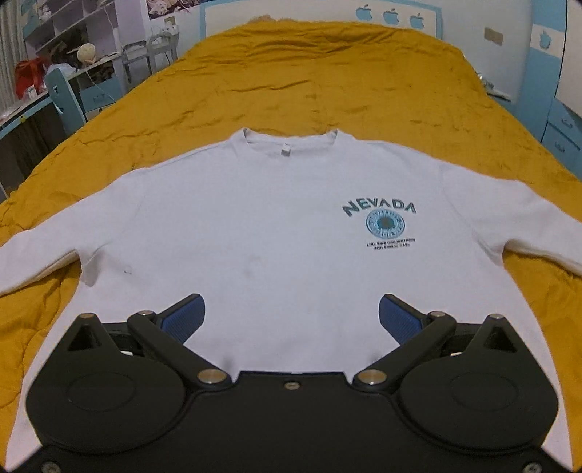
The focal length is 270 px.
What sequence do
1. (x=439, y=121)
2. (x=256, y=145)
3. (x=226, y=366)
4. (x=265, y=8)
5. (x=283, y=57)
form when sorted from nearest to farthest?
(x=226, y=366), (x=256, y=145), (x=439, y=121), (x=283, y=57), (x=265, y=8)

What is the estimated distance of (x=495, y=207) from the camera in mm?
297

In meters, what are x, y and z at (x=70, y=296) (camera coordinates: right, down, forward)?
(-0.249, 0.068, 0.221)

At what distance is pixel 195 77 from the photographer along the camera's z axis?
0.885 meters

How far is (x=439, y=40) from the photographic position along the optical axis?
1091 millimetres

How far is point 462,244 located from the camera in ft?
0.856

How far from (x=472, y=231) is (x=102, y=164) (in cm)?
62.8

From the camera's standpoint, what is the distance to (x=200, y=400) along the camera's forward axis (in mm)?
49

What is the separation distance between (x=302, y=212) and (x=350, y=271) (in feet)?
0.314

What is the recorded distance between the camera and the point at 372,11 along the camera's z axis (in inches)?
44.33

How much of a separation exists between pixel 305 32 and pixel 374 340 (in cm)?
137.4

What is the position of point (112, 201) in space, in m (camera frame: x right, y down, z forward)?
(-0.262, -0.050, 0.328)

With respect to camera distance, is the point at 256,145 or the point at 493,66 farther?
the point at 493,66

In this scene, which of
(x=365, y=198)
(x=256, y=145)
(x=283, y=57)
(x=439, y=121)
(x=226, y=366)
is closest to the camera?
(x=226, y=366)

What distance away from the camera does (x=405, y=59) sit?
3.285 feet

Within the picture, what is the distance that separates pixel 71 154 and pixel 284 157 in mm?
536

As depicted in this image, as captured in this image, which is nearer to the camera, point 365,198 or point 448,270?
point 448,270

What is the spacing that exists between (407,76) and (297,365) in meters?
1.080

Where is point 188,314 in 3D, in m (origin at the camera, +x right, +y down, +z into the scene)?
(-0.046, 0.035, 0.110)

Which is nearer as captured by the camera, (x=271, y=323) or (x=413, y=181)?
(x=271, y=323)

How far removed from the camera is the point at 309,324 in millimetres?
207

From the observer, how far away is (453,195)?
321 millimetres

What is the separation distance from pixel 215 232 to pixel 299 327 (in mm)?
144
